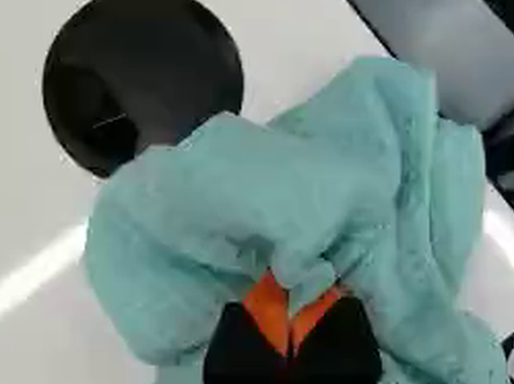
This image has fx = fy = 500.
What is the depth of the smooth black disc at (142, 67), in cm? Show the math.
Real span ≈ 8.7 cm
Endpoints: (48, 113), (225, 27)
Span in pixels = √((225 - 48)² + (113 - 27)²) = 197 px
Distance = focal length · real span / span in pixels = 500 · 8.7 / 197 = 22.1 cm
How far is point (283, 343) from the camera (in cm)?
13.1
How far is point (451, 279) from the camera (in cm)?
18.2
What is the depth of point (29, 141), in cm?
21.9
